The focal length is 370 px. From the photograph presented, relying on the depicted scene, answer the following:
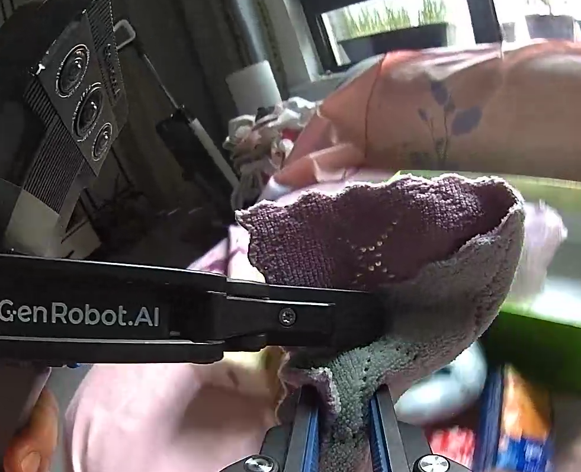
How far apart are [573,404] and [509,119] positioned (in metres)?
0.471

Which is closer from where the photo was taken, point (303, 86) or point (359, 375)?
point (359, 375)

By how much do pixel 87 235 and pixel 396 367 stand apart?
2.327m

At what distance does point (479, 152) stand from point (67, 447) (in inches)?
29.05

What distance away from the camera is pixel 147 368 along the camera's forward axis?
0.388m

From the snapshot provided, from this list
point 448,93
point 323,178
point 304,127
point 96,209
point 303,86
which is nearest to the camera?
point 448,93

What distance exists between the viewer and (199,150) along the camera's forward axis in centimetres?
141.8

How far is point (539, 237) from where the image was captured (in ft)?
0.723

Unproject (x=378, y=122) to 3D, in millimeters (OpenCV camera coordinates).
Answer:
(163, -225, 678)

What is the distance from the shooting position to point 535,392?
169 mm

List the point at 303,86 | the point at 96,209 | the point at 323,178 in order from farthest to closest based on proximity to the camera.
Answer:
the point at 96,209, the point at 303,86, the point at 323,178

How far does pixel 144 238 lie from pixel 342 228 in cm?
230.6

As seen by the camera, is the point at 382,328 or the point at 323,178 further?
the point at 323,178

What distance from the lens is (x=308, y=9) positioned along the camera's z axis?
4.293ft

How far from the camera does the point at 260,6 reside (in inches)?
50.33

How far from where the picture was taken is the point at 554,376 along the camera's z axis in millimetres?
192

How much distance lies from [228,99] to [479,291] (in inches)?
61.65

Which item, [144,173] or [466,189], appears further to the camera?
[144,173]

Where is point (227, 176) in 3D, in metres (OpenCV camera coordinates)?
(-0.261, -0.250, 1.486)

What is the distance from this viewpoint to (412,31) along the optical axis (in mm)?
1170

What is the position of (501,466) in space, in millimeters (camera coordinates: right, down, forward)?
(104, 113, 133)

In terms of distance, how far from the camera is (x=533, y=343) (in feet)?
0.634

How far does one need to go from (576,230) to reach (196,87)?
5.493 ft
